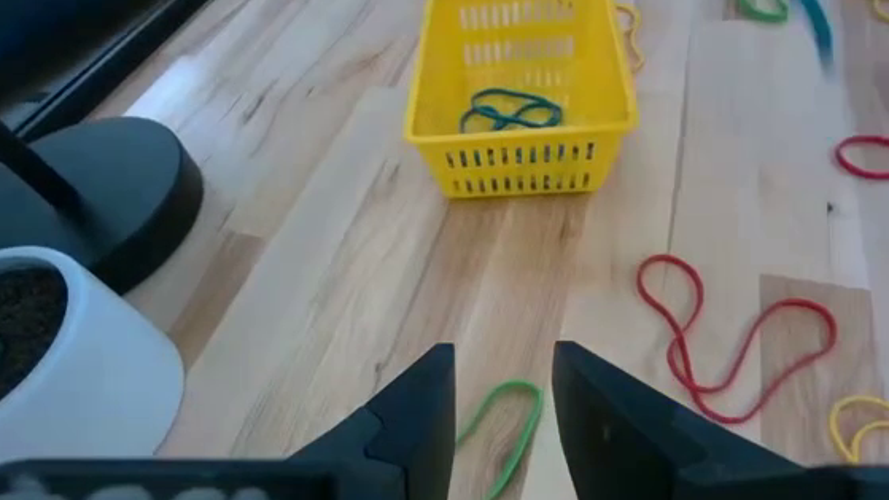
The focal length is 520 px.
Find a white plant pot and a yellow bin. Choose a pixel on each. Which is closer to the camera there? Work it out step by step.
White plant pot: at (93, 406), depth ≈ 20.3 cm
Yellow bin: at (516, 37), depth ≈ 35.5 cm
Depths: 20.3 < 35.5
Answer: white plant pot
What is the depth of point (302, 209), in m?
0.317
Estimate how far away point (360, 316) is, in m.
0.266
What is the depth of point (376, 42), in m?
0.418
